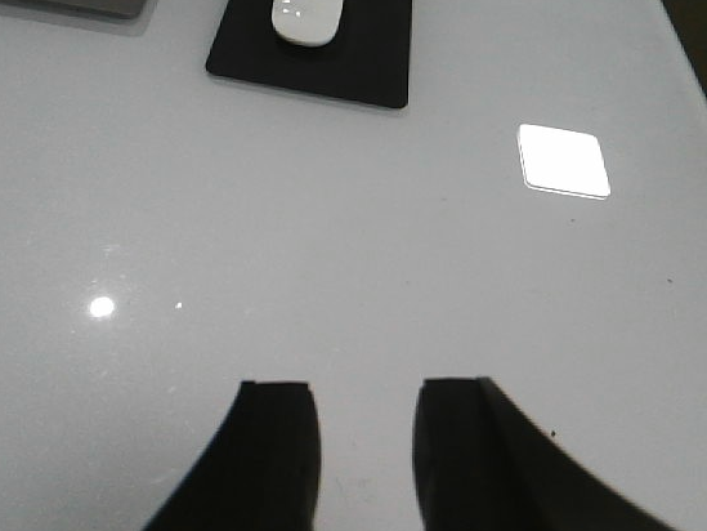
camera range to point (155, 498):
31.2 cm
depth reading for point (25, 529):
29.5 cm
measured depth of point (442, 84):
54.3 cm
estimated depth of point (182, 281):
38.6 cm
